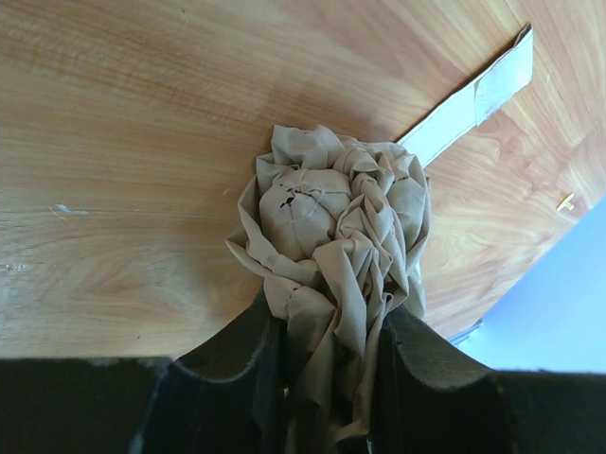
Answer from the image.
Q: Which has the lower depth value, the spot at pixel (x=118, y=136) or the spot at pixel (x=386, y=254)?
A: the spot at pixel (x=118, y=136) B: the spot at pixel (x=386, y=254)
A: A
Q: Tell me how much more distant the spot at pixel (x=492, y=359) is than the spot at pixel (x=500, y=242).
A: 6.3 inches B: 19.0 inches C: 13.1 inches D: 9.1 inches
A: C
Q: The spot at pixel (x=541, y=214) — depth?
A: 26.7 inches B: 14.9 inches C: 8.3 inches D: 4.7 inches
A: B
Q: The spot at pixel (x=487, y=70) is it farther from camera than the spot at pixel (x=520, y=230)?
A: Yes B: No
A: B
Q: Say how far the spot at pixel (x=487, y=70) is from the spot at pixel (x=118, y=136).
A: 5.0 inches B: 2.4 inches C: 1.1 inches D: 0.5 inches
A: A
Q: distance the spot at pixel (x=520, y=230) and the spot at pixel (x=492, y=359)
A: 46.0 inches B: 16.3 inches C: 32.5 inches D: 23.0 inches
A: B
